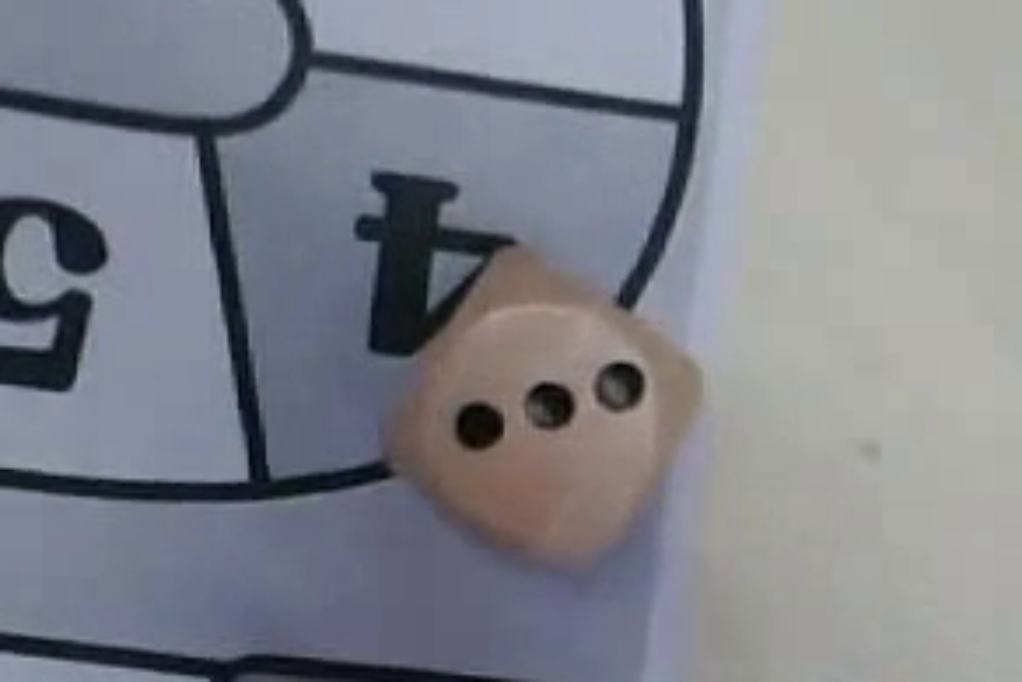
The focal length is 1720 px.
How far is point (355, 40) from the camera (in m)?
0.216
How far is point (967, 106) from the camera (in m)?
0.227
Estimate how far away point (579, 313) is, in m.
0.194
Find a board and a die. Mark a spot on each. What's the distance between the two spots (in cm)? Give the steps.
Board: pixel (103, 36), depth ≈ 21.2 cm
Die: pixel (540, 424), depth ≈ 19.4 cm
Offset across the image ≈ 7.3 cm
Depth offset = 21.2 − 19.4 = 1.8 cm
Total distance = √(offset across the image² + depth offset²) = √(7.3² + 1.8²) = 7.5 cm
